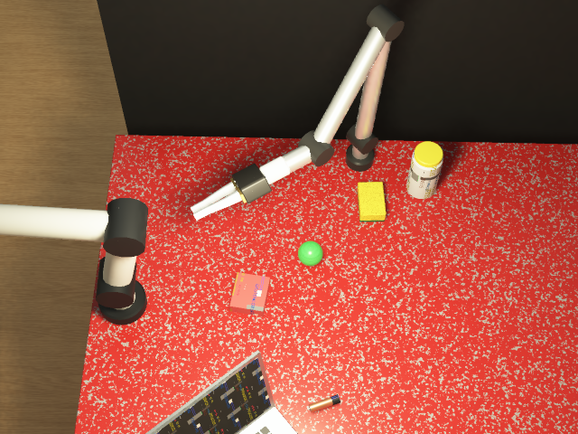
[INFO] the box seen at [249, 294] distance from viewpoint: 2.10 metres
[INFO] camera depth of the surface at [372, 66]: 1.95 metres
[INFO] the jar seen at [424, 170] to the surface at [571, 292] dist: 0.42 metres
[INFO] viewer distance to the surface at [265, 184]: 1.92 metres
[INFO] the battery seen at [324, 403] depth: 1.99 metres
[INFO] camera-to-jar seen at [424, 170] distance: 2.16 metres
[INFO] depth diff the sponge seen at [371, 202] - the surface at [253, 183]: 0.31 metres
